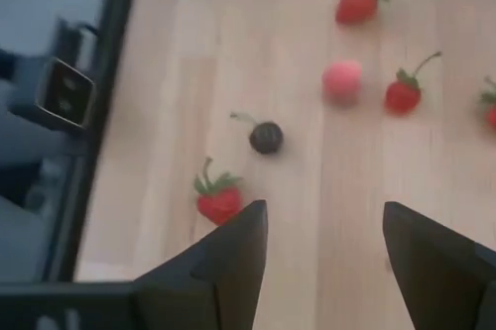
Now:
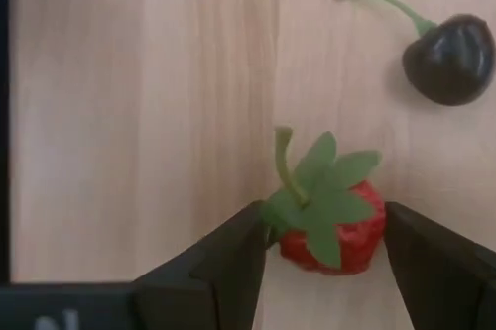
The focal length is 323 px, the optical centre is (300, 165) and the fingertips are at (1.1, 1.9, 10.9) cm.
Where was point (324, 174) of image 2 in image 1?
[223, 181]
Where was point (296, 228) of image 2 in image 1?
[207, 193]
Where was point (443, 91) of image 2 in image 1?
[263, 148]
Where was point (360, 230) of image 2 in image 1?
[228, 192]
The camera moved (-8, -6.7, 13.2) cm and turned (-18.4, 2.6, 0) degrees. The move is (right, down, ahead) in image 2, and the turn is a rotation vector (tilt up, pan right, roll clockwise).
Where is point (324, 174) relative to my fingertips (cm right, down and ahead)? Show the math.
In image 1: (223, 181)
Lens distortion: small
With the camera's turn undone = (223, 181) rotated by (18.4, -2.6, 0) degrees = (204, 75)
Disparity in x = 204 − 324 = -120 px
Pixels from centre = 204 − 300 = -96 px
Depth = (focal length × move right − pixels from centre × move ahead) ÷ disparity = (323 × (-8) − (-96) × 13.2) ÷ (-120) = (-2584 − (-1267.2)) ÷ (-120) = -1316.8 ÷ (-120) = 11.0 cm
Right of the camera = (x − centre x) × depth ÷ focal length = (324 − 300) × 11.0 ÷ 323 = 0.8 cm
Down from the camera = (y − centre y) × depth ÷ focal length = (174 − 165) × 11.0 ÷ 323 = 0.3 cm
Offset = (right, down, depth) − fingertips = (0.8, 0.3, 11.0) − (1.1, 1.9, 10.9) = (-0.3, -1.6, 0.1) cm
Between the fingers? maybe
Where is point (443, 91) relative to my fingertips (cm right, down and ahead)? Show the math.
In image 1: (263, 148)
Lens distortion: small
With the camera's turn undone = (263, 148) rotated by (18.4, -2.6, 0) degrees = (245, 38)
Disparity in x = 245 − 443 = -198 px
Pixels from centre = 245 − 300 = -55 px
Depth = (focal length × move right − pixels from centre × move ahead) ÷ disparity = (323 × (-8) − (-55) × 13.2) ÷ (-198) = (-2584 − (-726)) ÷ (-198) = -1858 ÷ (-198) = 9.4 cm
Right of the camera = (x − centre x) × depth ÷ focal length = (443 − 300) × 9.4 ÷ 323 = 4.2 cm
Down from the camera = (y − centre y) × depth ÷ focal length = (91 − 165) × 9.4 ÷ 323 = -2.2 cm
Offset = (right, down, depth) − fingertips = (4.2, -2.2, 9.4) − (1.1, 1.9, 10.9) = (3.1, -4.1, -1.5) cm
Between the fingers? no
